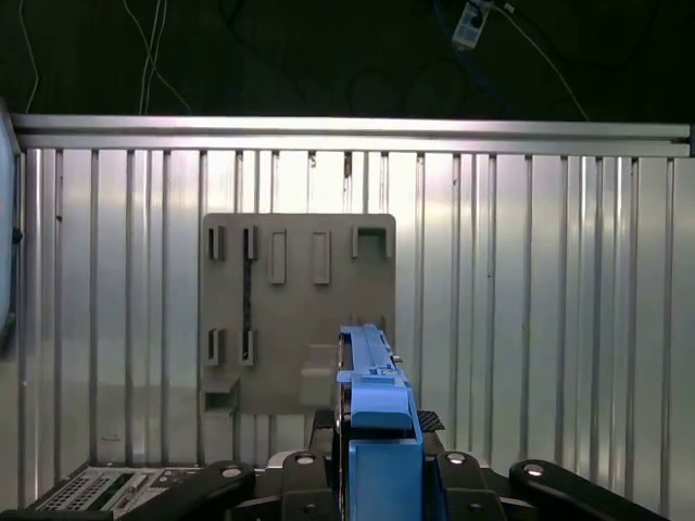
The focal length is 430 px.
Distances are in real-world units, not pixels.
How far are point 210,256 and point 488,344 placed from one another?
0.316m

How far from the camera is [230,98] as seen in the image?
130.3 centimetres

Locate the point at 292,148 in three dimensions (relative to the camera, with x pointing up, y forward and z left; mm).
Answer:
(129, 474, 57)

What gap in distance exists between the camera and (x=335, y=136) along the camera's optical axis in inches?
18.82

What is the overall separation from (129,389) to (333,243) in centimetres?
27.9

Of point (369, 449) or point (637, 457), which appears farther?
point (637, 457)

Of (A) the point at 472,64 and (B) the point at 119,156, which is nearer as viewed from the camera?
(B) the point at 119,156

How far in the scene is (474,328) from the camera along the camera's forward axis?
1.566 feet

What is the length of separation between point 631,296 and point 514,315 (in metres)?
0.134

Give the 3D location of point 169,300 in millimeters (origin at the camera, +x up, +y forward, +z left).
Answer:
(-38, 474, 193)

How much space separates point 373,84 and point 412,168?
0.931 metres

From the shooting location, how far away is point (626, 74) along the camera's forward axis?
1.303 metres

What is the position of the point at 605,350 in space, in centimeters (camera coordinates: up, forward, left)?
(-9.5, 47.8, -29.1)

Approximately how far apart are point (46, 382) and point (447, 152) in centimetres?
51.5

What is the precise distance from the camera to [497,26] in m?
1.292

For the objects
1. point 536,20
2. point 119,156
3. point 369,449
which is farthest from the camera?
point 536,20

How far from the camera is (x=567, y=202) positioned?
0.477 metres

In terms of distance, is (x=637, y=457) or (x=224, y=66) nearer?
(x=637, y=457)

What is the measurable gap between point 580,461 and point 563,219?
0.272 meters

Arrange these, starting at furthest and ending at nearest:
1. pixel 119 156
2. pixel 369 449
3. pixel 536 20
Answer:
pixel 536 20
pixel 119 156
pixel 369 449

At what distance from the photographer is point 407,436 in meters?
0.130

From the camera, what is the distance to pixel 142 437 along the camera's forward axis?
47.5 cm

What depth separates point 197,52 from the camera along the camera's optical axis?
130.4 centimetres
